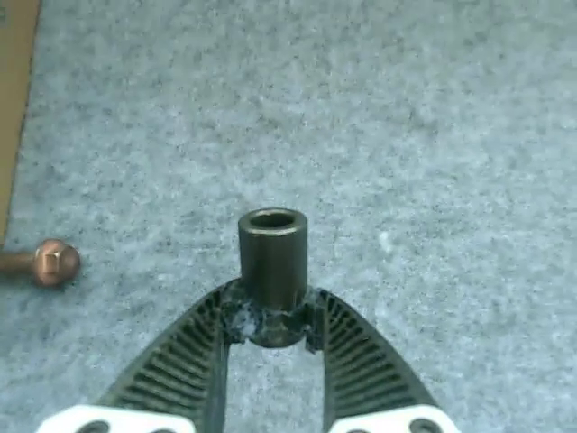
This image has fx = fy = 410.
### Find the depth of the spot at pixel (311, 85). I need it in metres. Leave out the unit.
0.206

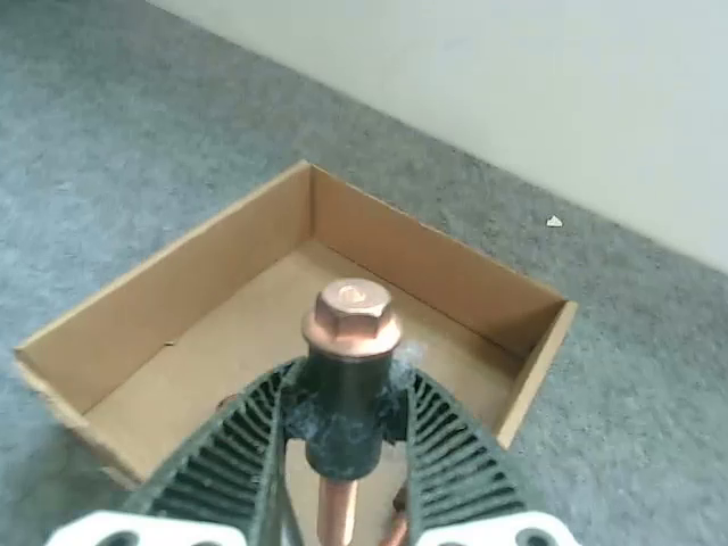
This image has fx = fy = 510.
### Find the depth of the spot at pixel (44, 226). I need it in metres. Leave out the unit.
0.286

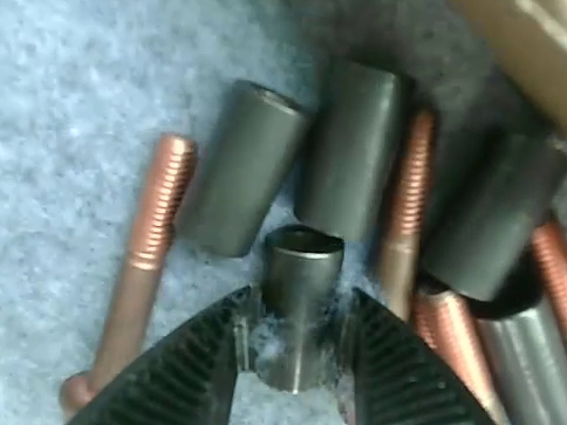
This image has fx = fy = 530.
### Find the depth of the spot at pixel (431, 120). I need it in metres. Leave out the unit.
0.108

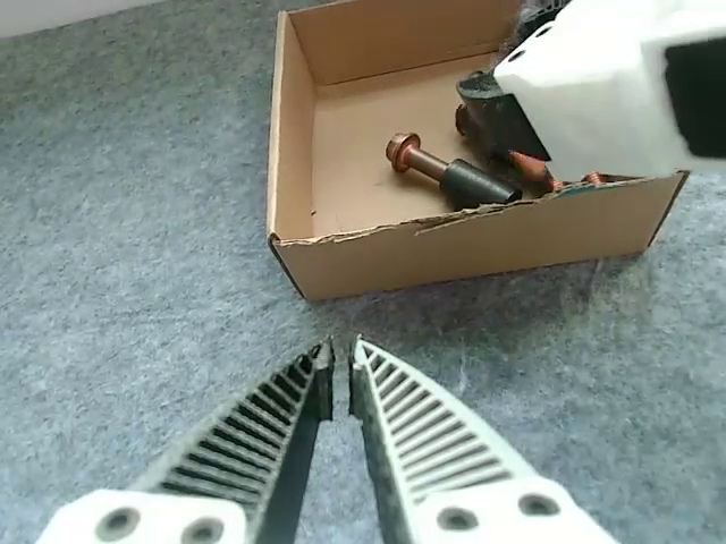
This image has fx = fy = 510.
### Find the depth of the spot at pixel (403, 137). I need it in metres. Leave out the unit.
0.252

